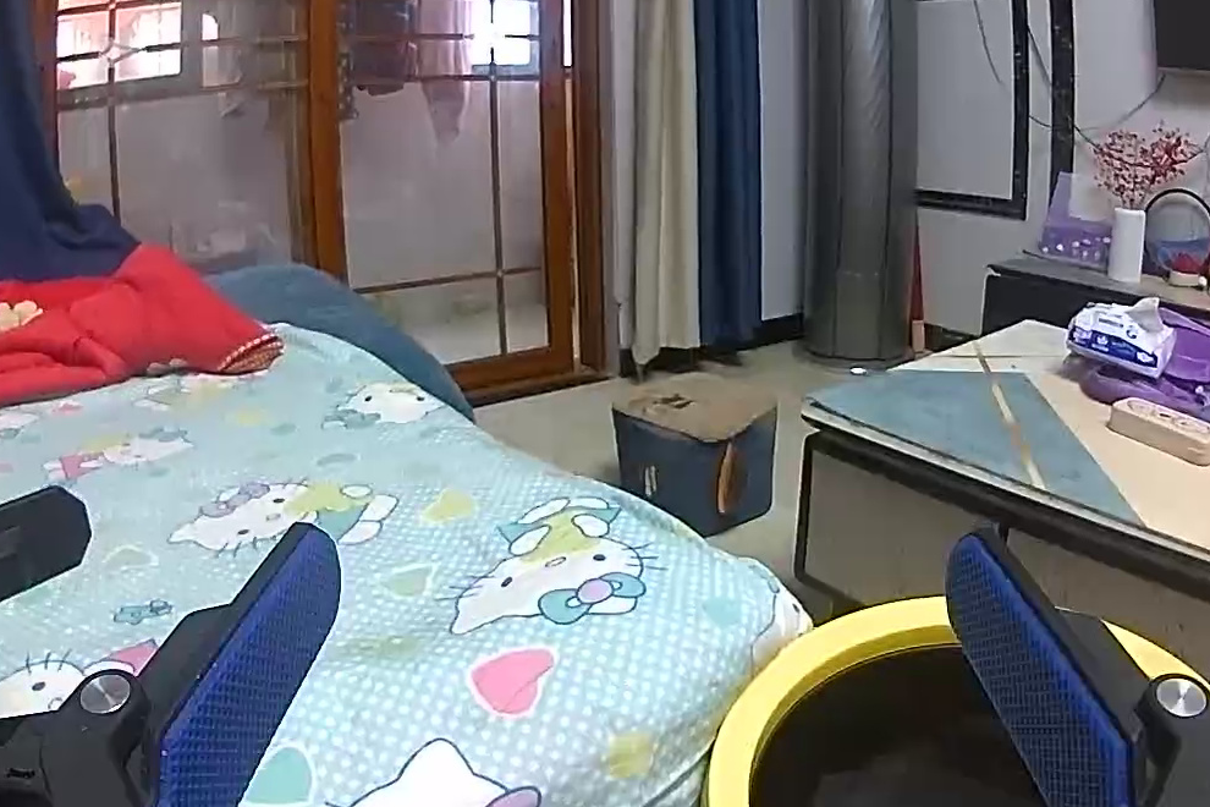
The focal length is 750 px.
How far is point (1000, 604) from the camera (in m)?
0.093
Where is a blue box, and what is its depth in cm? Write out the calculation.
Pixel: (693, 439)
Edge pixels: (618, 449), (773, 457)
Apparent span = √((773 − 618)² + (457 − 449)²) = 155 px
Real span ≈ 31.1 cm
Distance = focal length × real span ÷ apparent span = 750 × 31.1 ÷ 155 = 150.5 cm
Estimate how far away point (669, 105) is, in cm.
214.2
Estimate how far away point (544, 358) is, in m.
2.421
